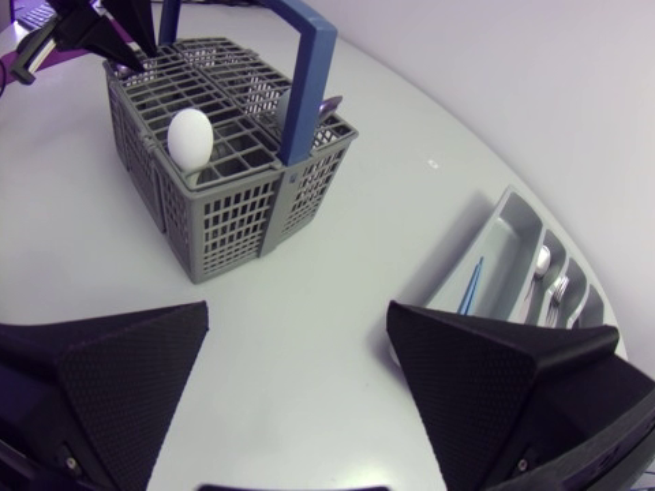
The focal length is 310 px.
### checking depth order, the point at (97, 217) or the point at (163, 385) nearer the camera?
The point at (163, 385)

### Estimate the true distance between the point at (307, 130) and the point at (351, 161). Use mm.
244 mm

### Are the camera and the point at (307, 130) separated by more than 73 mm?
Yes

